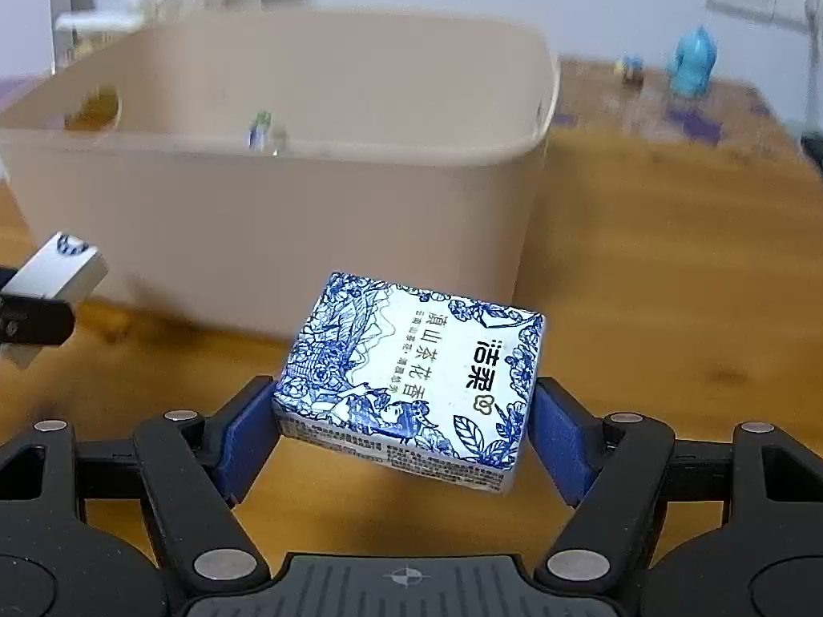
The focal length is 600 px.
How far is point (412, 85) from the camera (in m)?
0.396
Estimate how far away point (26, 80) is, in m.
0.677
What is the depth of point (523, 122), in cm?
36.7
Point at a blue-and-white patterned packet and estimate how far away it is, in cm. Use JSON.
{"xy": [407, 378], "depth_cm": 13.3}
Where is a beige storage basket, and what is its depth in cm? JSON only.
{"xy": [416, 122], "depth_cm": 40.9}
